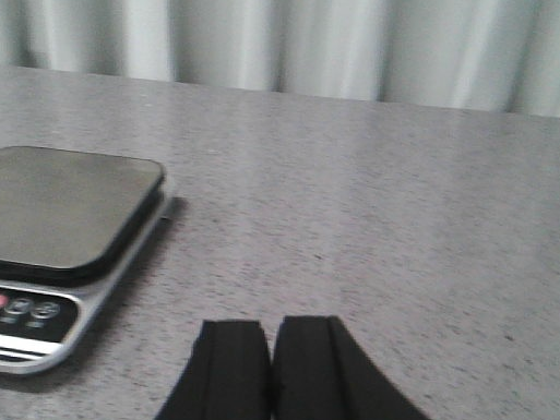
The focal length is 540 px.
Taking depth into account, what's the distance between the spot at pixel (192, 292) and the spot at pixel (451, 143)? A rough figure will do. Tell me briefly. Answer: 355 millimetres or so.
What depth would a depth sensor at the camera report for the spot at pixel (451, 143)? A rough figure will do. Tell me briefly. Answer: Estimated at 571 millimetres.
Does the spot at pixel (445, 290) fall at a range of less than 500 millimetres from the camera? Reply YES or NO. Answer: YES
